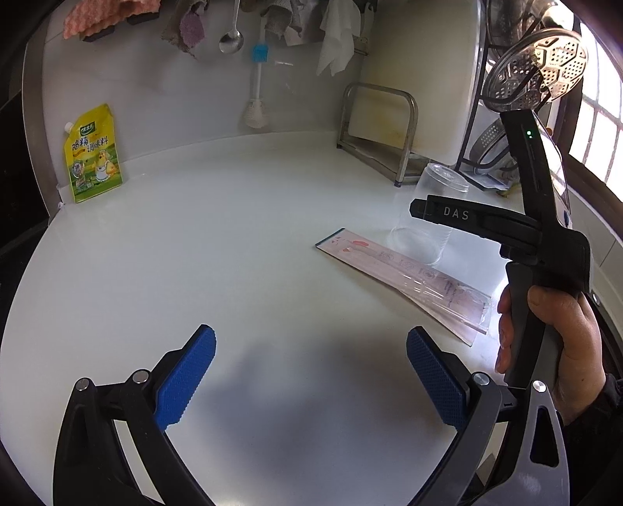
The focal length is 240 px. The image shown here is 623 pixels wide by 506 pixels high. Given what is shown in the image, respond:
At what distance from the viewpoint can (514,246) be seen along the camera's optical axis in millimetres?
102

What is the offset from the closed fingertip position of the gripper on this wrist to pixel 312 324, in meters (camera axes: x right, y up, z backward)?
(0.000, -0.015, -0.052)

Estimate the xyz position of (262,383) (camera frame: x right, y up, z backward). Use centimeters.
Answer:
(-3.3, -8.3, -14.4)

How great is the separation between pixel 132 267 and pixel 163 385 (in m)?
0.204

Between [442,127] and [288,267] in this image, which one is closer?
[288,267]

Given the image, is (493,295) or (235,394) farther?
(493,295)

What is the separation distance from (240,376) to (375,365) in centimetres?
9.7

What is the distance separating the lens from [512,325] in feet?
0.394

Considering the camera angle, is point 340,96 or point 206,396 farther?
point 340,96

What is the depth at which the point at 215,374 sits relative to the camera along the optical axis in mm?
143

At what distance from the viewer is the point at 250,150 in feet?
1.475

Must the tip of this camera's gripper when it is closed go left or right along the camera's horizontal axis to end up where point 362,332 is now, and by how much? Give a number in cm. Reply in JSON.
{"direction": "right", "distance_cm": 4.0}

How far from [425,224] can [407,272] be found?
0.053 metres

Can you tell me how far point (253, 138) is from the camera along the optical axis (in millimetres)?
441

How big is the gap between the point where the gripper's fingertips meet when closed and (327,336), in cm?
5.2

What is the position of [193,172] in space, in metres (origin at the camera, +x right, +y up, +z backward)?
(-0.217, 0.162, -0.379)

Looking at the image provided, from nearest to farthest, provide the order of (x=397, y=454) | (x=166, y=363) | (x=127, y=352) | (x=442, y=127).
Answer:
(x=166, y=363) → (x=397, y=454) → (x=127, y=352) → (x=442, y=127)

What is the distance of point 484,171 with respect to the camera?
37.5cm

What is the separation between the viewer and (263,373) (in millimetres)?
149

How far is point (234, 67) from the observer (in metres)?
0.324

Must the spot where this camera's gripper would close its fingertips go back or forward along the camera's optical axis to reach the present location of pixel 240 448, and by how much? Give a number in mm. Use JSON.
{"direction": "back", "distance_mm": 23}

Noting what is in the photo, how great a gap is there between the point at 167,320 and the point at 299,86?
48.5cm

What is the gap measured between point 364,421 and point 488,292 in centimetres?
20.9

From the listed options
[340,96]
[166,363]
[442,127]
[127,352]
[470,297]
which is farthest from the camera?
[340,96]

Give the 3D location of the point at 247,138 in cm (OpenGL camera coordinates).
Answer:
(-13.2, 25.3, -43.6)

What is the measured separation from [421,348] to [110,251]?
0.324 m

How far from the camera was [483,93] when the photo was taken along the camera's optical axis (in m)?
0.258
